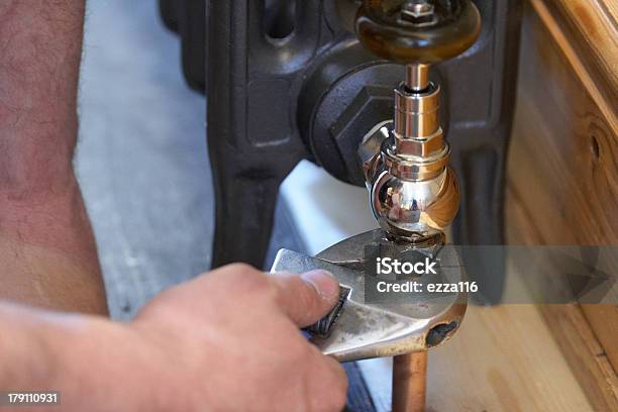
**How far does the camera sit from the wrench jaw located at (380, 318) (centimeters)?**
~71.2 centimeters.

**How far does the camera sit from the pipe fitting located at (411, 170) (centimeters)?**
~70.3 centimeters.

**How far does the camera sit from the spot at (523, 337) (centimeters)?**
~89.0 centimeters.

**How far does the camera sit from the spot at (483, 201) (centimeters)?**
~90.4 centimeters.

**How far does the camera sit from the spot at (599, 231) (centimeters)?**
~83.1 centimeters.

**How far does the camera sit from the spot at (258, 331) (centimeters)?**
~65.3 centimeters.

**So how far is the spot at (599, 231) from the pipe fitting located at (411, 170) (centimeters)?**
~16.9 centimeters.

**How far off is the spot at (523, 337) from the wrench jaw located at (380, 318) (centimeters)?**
~20.0 centimeters.

